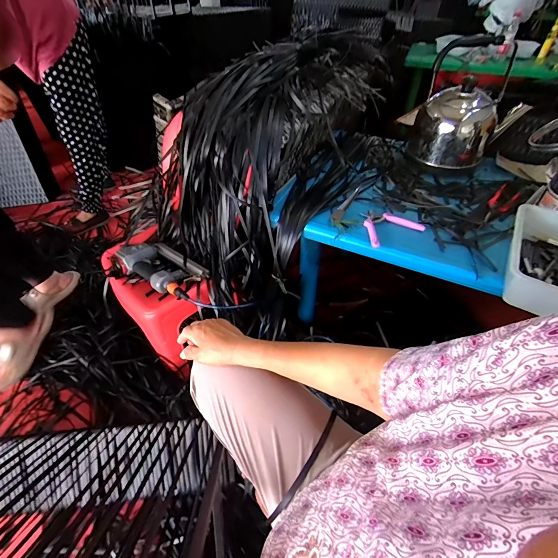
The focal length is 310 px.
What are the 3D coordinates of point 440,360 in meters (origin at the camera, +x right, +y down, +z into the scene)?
(0.147, 0.074, 0.282)

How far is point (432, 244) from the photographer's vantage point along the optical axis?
68.3 cm

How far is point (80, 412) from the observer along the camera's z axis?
35.83 inches

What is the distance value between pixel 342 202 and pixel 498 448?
698mm

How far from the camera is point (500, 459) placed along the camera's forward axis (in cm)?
19.0

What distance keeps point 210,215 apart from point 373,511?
0.730 meters

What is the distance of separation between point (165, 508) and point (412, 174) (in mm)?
1099

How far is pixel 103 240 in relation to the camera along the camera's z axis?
140.1 centimetres

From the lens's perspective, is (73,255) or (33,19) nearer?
(33,19)

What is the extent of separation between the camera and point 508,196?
78.9 cm

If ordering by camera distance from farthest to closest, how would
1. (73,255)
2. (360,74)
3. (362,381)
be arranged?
(73,255), (360,74), (362,381)

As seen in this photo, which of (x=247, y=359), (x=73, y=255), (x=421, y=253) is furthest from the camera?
(x=73, y=255)

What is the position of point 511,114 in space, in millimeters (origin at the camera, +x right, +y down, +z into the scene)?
(642, -453, 855)

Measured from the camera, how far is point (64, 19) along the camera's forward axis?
3.593ft

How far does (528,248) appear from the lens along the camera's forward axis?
25.88 inches

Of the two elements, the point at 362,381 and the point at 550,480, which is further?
the point at 362,381

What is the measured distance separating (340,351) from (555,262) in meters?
0.528

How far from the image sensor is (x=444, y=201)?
31.98 inches

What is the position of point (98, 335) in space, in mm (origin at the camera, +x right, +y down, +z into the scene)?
(-599, 187, 1029)

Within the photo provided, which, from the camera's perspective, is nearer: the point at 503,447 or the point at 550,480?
the point at 550,480

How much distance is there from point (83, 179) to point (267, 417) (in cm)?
139.9

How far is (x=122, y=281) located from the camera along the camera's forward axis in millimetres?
847

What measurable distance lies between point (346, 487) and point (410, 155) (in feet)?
2.992
